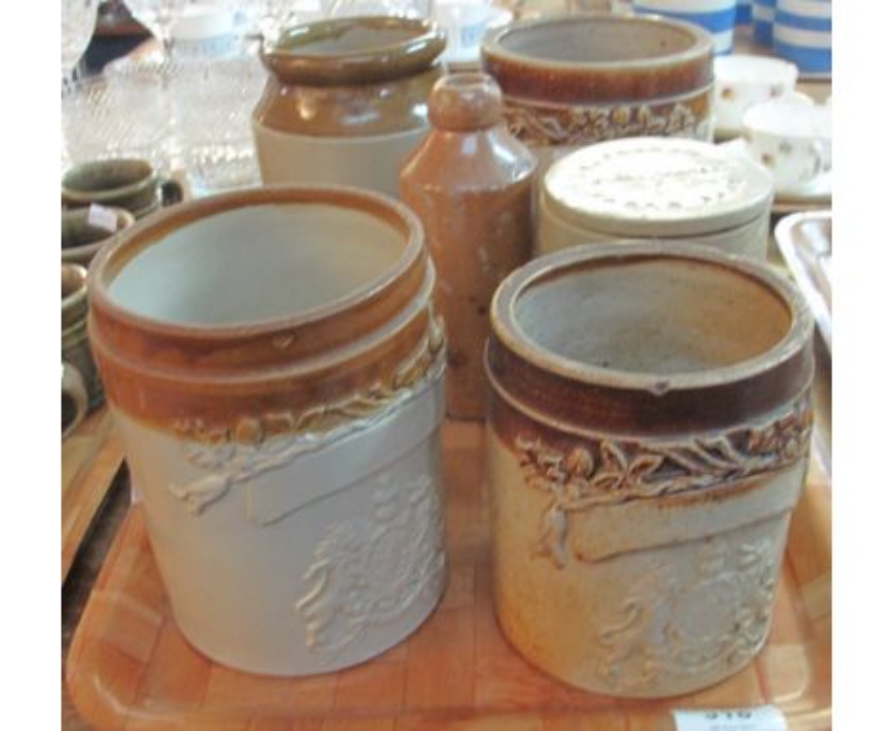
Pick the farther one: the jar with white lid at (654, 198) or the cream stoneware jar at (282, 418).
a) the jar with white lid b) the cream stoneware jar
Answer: a)
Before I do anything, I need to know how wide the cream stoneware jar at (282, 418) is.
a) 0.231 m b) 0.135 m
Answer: b)
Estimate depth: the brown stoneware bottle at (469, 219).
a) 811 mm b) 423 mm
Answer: a)
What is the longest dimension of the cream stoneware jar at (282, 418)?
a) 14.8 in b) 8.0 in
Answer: b)
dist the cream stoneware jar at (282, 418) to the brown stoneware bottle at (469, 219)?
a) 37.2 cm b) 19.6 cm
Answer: b)
